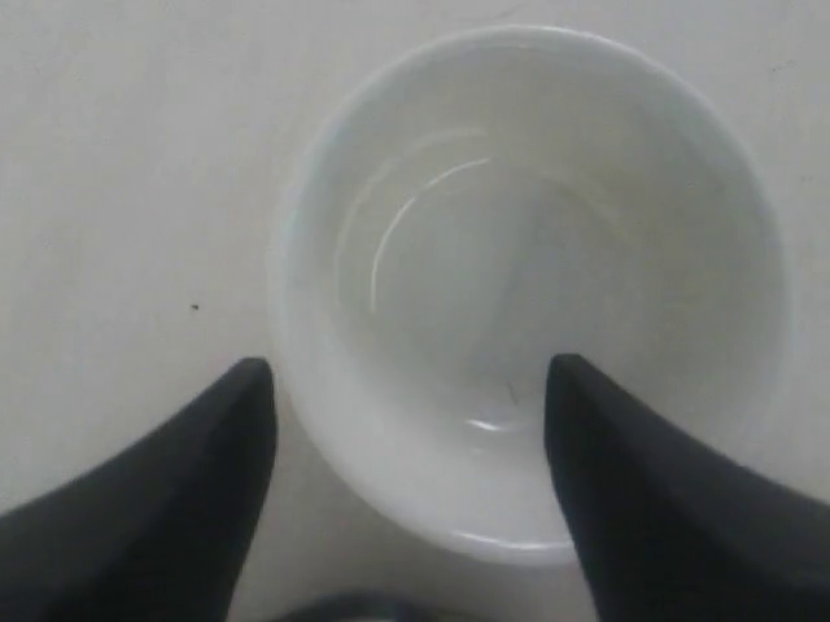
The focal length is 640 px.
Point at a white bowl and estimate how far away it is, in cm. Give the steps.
Pixel: (523, 197)
Edges: (306, 427), (736, 141)
Apparent span = √((736 - 306)² + (427 - 141)²) = 516 px
Actual span ≈ 16.7 cm
Depth = focal length × actual span / apparent span = 640 × 16.7 / 516 = 20.7 cm
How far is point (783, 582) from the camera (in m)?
0.06
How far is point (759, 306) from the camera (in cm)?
20.7
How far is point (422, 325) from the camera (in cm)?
20.2
